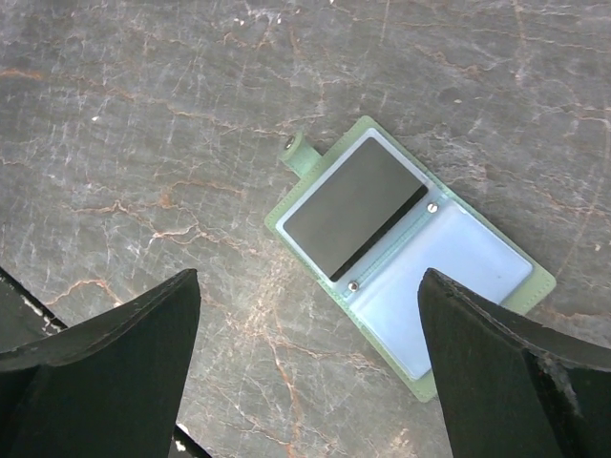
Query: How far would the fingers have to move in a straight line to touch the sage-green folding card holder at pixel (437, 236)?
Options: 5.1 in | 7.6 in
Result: 5.1 in
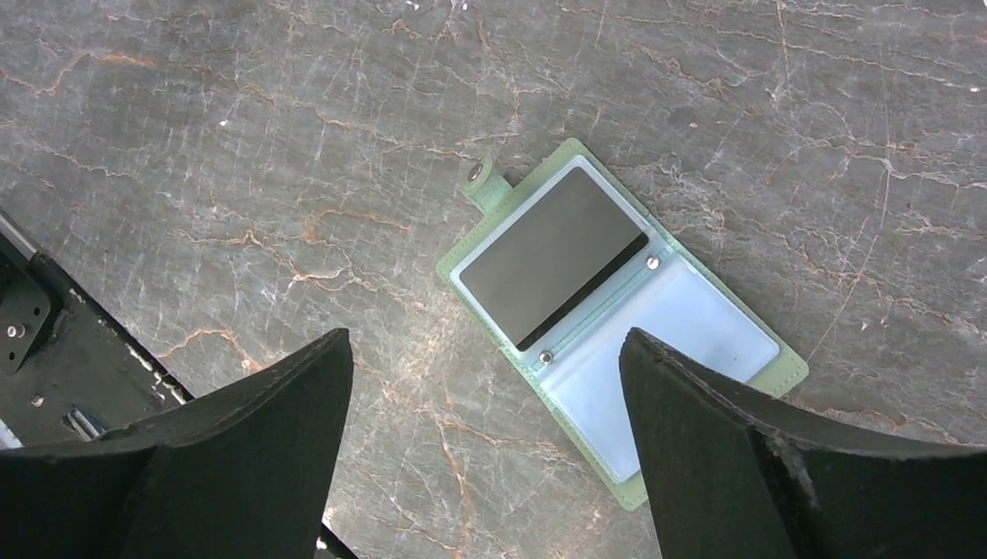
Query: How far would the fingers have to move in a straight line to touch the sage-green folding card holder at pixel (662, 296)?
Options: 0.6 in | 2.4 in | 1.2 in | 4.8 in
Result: 4.8 in
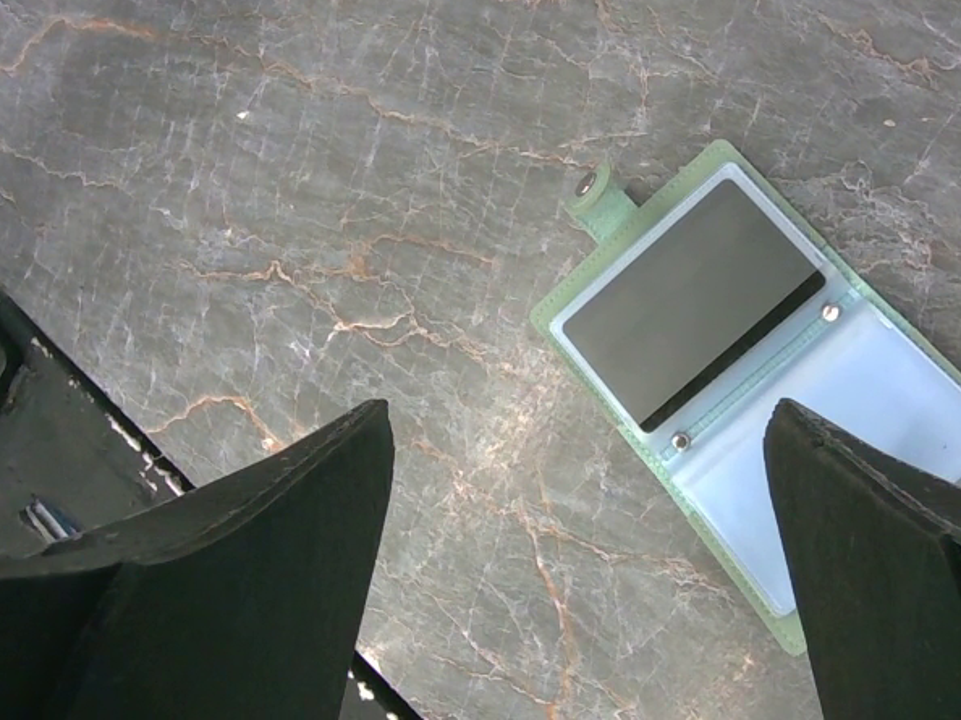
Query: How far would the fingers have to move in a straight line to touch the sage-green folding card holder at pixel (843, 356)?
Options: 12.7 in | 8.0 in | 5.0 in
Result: 5.0 in
